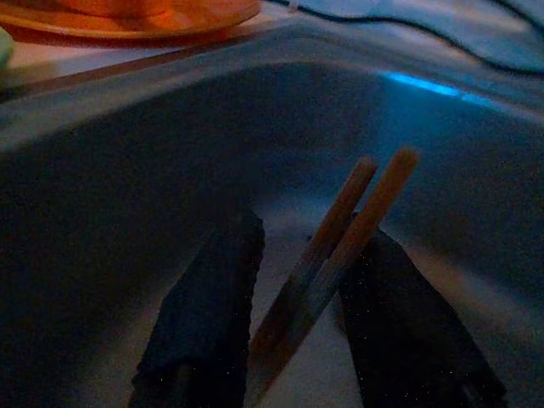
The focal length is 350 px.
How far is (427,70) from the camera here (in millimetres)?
287

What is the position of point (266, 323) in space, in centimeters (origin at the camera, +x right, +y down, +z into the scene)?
(-0.2, 3.3, 9.4)

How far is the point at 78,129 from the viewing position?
0.544ft

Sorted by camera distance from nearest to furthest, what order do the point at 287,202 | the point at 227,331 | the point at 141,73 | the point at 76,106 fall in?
1. the point at 227,331
2. the point at 76,106
3. the point at 141,73
4. the point at 287,202

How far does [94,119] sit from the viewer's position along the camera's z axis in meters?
0.171

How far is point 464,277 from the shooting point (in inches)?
12.38

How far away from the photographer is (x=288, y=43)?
11.83 inches

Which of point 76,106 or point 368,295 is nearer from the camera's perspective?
point 368,295

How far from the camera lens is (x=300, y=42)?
1.003ft

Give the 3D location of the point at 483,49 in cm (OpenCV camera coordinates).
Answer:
(19.3, -14.1, 30.6)

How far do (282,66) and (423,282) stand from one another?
23.8cm

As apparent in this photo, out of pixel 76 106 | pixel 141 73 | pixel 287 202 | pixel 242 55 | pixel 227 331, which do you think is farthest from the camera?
pixel 287 202

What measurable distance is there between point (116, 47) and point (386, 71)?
0.211 metres

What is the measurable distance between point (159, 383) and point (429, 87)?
11.44 inches

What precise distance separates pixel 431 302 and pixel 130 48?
0.249 metres

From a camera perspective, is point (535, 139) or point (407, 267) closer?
point (407, 267)

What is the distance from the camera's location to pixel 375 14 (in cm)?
35.0

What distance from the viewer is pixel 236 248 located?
0.262 feet

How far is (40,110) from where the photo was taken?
162mm

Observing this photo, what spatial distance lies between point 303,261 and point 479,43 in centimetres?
32.5

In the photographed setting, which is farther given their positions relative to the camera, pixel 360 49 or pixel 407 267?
pixel 360 49

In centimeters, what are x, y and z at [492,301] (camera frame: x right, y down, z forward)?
(19.8, 8.8, 30.4)

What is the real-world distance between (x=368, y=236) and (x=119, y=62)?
207 mm
